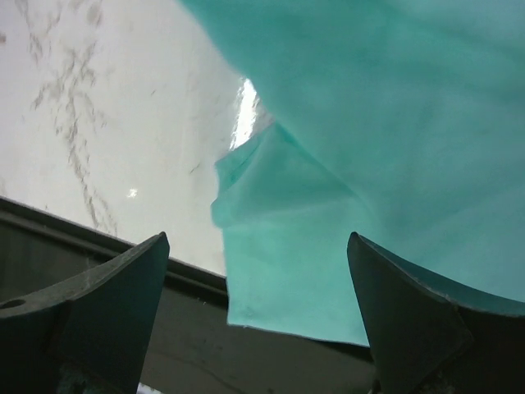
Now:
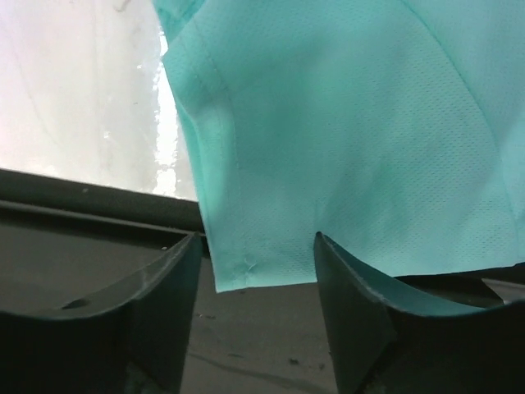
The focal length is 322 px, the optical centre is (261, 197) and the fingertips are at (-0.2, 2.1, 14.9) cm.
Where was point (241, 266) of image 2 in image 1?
[244, 312]
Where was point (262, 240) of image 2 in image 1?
[260, 299]
